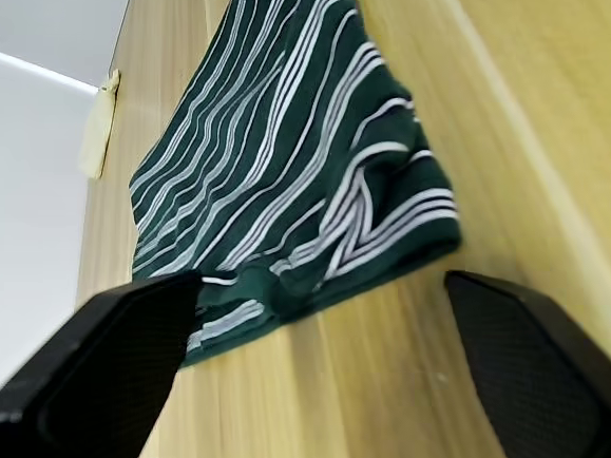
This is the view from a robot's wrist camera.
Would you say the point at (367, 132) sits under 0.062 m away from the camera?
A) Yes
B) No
B)
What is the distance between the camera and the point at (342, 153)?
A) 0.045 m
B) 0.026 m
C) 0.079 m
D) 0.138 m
D)
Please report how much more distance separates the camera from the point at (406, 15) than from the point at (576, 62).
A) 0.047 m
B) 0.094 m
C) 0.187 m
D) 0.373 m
A)
